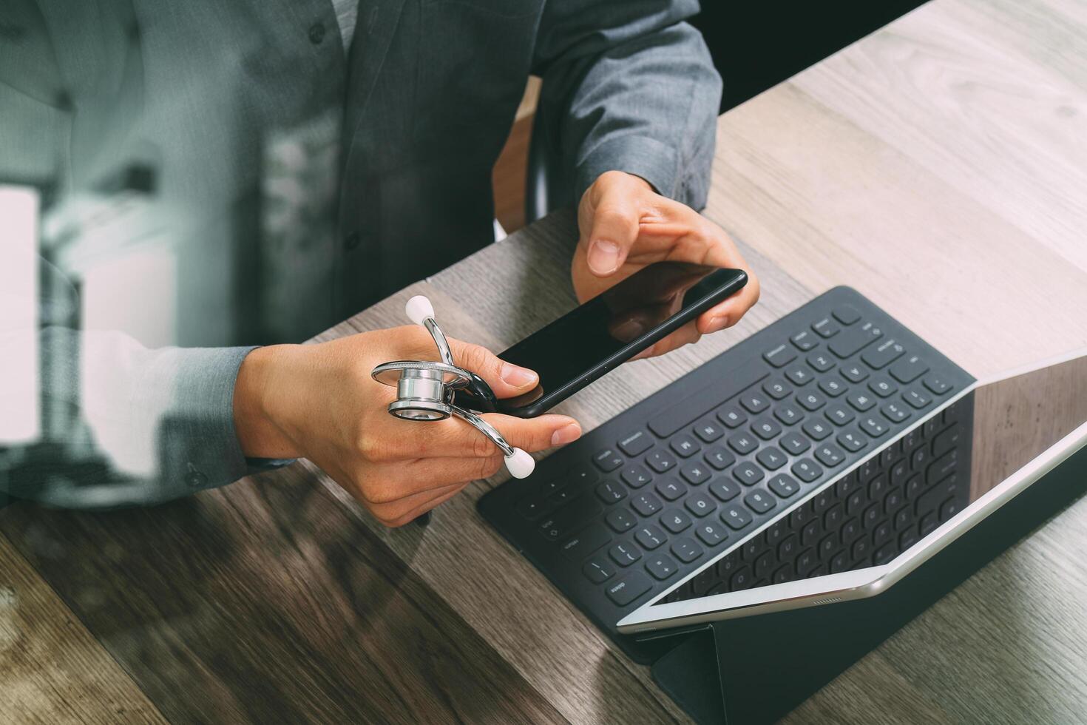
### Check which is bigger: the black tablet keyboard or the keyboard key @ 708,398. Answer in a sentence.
The bigger of the two, the black tablet keyboard or the keyboard key @ 708,398, is the black tablet keyboard.

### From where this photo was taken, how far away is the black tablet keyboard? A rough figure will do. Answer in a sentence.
Looking through the camera, the black tablet keyboard is about 0.78 metres away.

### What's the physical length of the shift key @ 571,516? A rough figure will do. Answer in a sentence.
Taking its longest dimension, the shift key @ 571,516 measures about 0.03 metres.

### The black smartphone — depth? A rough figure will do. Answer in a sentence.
In camera coordinates, the black smartphone has a depth of 0.76 metres.

